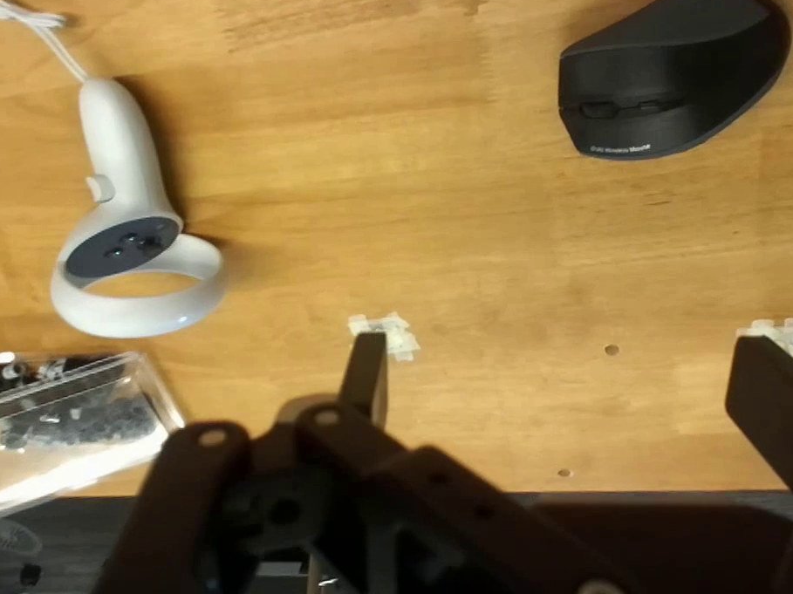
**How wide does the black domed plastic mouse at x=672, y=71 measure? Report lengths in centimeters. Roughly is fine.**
7cm

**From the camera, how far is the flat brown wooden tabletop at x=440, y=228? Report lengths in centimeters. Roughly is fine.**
39cm

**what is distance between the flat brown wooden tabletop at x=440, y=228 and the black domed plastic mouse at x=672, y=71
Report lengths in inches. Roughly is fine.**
6in

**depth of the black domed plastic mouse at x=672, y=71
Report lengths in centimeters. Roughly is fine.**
28cm

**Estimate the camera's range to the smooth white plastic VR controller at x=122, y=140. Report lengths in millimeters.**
358mm

